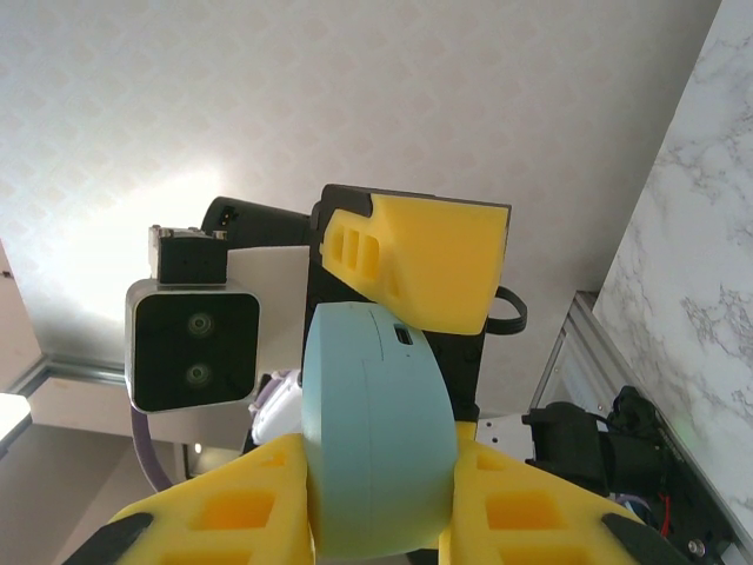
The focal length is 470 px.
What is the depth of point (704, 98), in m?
0.51
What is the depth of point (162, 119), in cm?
63.2
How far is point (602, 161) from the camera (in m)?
0.65
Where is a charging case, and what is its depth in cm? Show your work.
Location: (377, 436)
Opposite edges: (302, 435), (453, 419)
Size in the image = √((453 - 302)² + (435 - 419)²) = 152 px
Physical size ≈ 2.7 cm
Distance from the camera = focal length × physical size / size in the image = 470 × 2.7 / 152 = 8.3 cm
